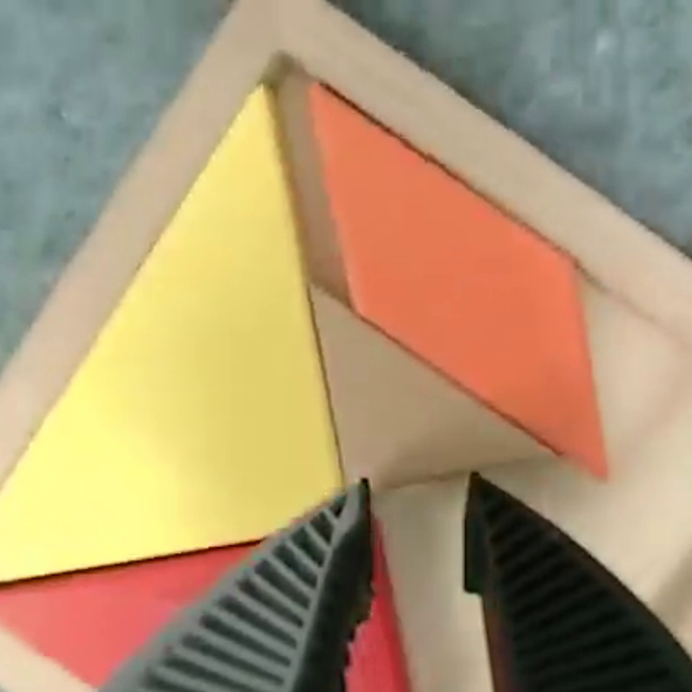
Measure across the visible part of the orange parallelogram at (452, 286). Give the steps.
Physical size ~ 2.4 cm
Edge pixels: (409, 349), (503, 213)
Apparent size = sqrt((503 - 409)**2 + (349 - 213)**2) = 165 px
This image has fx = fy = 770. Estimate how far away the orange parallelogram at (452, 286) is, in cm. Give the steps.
Depth = focal length * physical size / apparent size = 770 * 2.4 / 165 = 11.2 cm
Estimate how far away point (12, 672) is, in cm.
12.6
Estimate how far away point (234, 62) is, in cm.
11.0
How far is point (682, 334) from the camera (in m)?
0.11
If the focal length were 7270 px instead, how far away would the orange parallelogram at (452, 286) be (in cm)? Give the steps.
Depth = focal length * physical size / apparent size = 7270 * 2.4 / 165 = 105.7 cm
